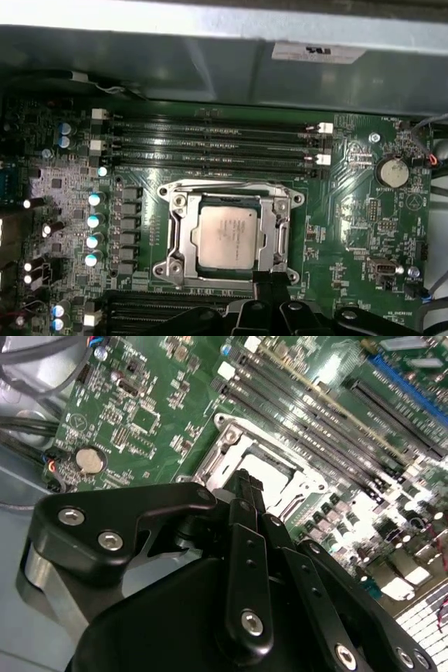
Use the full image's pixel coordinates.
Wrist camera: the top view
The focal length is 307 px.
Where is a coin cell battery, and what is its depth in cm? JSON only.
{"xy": [394, 171], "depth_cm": 21.2}
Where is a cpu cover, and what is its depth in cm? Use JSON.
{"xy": [272, 221], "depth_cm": 20.8}
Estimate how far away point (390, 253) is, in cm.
21.8
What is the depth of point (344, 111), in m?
0.21
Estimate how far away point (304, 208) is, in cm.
21.6
